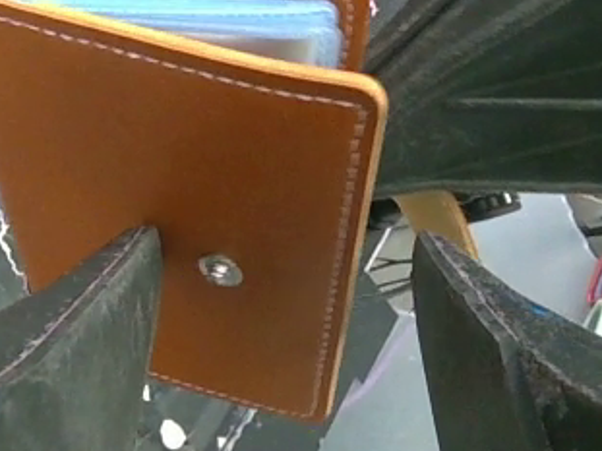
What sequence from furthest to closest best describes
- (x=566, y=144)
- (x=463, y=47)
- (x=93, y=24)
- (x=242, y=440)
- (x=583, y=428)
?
(x=242, y=440)
(x=566, y=144)
(x=463, y=47)
(x=93, y=24)
(x=583, y=428)

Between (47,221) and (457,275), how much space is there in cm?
8.3

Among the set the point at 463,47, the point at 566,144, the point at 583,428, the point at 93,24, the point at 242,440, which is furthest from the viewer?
the point at 242,440

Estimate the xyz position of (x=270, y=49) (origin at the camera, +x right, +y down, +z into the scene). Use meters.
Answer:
(-0.005, -0.030, 0.128)

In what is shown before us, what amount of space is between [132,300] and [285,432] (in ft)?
1.131

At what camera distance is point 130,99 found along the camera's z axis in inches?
4.74

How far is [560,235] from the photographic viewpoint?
0.741 metres

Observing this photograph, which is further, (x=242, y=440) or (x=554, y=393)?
(x=242, y=440)

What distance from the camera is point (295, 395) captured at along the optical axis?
0.547ft

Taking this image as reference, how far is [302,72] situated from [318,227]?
0.099 feet

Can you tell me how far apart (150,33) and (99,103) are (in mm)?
18

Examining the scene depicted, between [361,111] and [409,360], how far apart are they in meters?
0.454

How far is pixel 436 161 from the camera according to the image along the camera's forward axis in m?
0.160

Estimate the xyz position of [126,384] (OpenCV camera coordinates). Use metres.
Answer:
(-0.028, 0.025, 0.124)

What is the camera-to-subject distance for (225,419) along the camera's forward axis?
42.8cm

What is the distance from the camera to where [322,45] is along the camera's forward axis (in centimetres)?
13.3

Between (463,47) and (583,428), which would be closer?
(583,428)

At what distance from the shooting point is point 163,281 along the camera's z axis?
6.02 inches

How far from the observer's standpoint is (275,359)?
0.522ft

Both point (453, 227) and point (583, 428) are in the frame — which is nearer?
point (583, 428)

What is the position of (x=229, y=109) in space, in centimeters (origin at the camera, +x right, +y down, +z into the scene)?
(-1.1, -1.8, 11.5)

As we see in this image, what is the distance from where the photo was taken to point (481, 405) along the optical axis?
9.9 centimetres

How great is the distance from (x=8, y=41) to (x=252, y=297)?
0.064 metres
